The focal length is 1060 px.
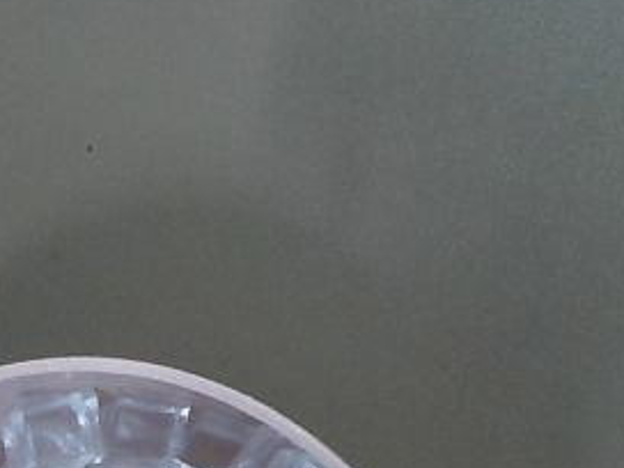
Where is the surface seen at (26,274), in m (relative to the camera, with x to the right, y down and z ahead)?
(-0.100, 0.014, 0.377)

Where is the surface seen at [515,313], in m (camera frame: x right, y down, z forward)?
(0.066, 0.025, 0.342)

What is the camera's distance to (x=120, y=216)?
371 mm

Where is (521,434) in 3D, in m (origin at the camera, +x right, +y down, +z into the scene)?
(0.067, 0.064, 0.339)

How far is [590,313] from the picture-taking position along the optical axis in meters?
0.337

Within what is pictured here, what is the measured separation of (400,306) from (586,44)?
0.105m

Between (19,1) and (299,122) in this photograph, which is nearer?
(299,122)

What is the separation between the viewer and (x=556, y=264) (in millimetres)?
340

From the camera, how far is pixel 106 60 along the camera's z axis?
0.376m

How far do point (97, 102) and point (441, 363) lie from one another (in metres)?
0.150

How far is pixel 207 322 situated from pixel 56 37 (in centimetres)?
11.6

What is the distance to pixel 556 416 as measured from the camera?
1.107ft

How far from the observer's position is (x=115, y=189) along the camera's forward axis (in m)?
0.372

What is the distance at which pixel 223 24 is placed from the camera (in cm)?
36.8

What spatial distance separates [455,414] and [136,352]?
4.33 inches

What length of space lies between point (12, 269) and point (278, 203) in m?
0.098

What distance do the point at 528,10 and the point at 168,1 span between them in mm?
125

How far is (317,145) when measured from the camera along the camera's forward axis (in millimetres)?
359

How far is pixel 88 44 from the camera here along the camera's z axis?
0.378 metres
